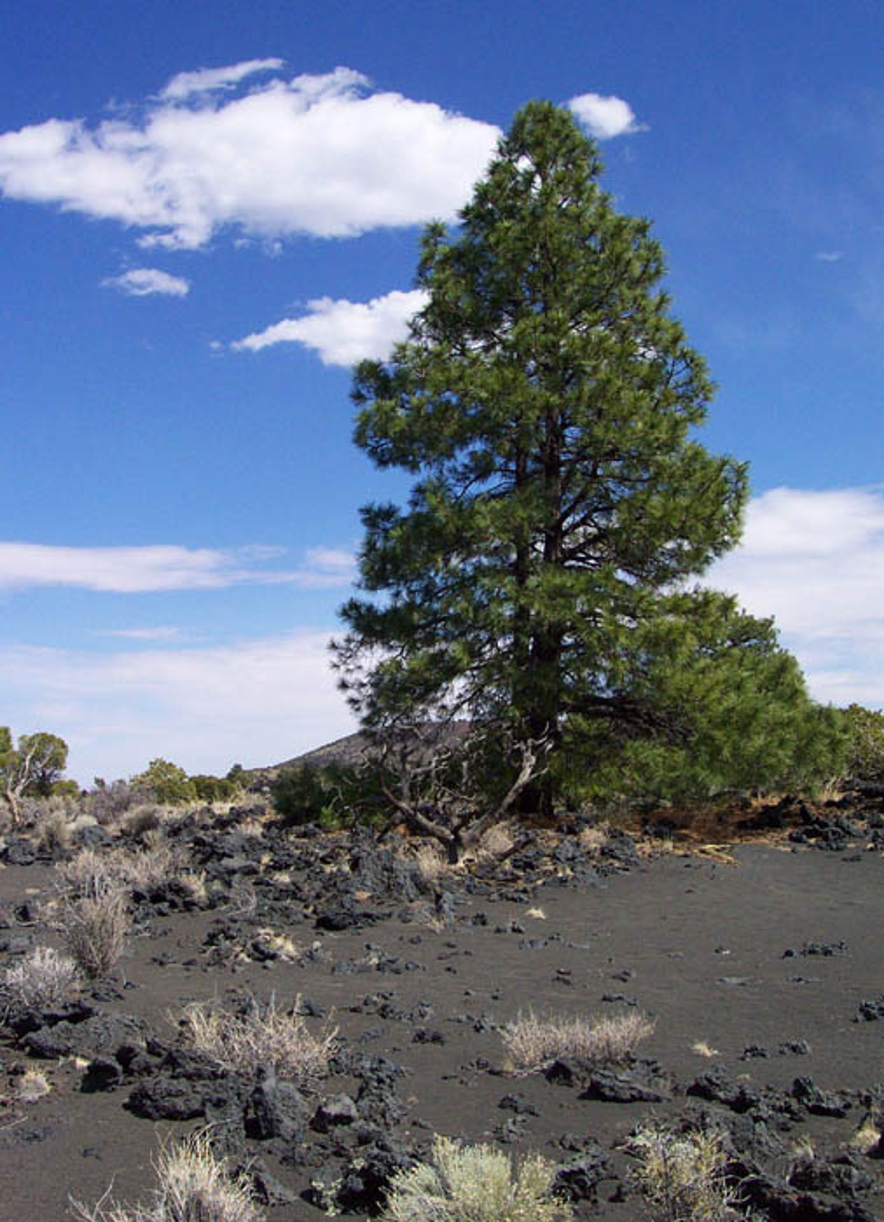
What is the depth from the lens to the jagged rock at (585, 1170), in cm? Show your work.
Edges: (592, 1140), (592, 1202)
Actual span across the view ≈ 25.9 cm
Apparent span = 1202 - 1140 = 62 px
Focal length ≈ 1060 px
Depth = focal length * actual span / apparent span = 1060 * 25.9 / 62 = 442.8 cm
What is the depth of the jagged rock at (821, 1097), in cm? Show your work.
Edges: (790, 1087), (849, 1112)
Actual span across the view ≈ 31.4 cm
Apparent span = sqrt((849 - 790)^2 + (1112 - 1087)^2) = 64 px
Depth = focal length * actual span / apparent span = 1060 * 31.4 / 64 = 520.1 cm
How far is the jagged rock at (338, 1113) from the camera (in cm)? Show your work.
Edges: (312, 1119), (359, 1118)
Actual span across the view ≈ 22.4 cm
Apparent span = sqrt((359 - 312)^2 + (1119 - 1118)^2) = 47 px
Depth = focal length * actual span / apparent span = 1060 * 22.4 / 47 = 505.2 cm
